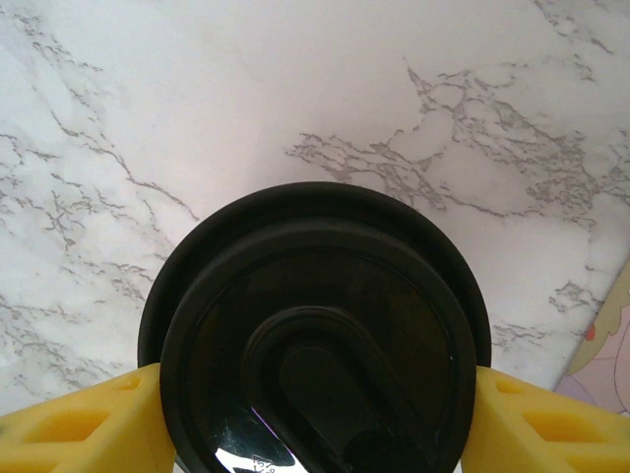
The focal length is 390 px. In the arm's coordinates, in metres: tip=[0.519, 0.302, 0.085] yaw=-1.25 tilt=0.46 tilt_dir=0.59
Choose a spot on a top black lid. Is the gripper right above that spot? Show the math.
Top black lid: at (315, 345)
Where the gripper would land: (317, 389)
Offset right in the picture: about 0.001 m
Offset up in the picture: about 0.015 m
Picture right, in the arm's axes = (cos(yaw), sin(yaw)) = (cos(-1.25), sin(-1.25)) = (0.315, -0.949)
Picture up, in the arm's axes = (-sin(yaw), cos(yaw)) = (0.949, 0.315)
Move = offset right * picture right + offset up * picture up = 0.001 * (0.315, -0.949) + 0.015 * (0.949, 0.315) = (0.015, 0.004) m
New position = tip + move = (0.519, 0.302) + (0.015, 0.004) = (0.534, 0.306) m
Length of the move = sqrt(0.015^2 + 0.004^2) = 0.016 m
Lined up (within 0.02 m)? 0.016 < 0.02, so yes
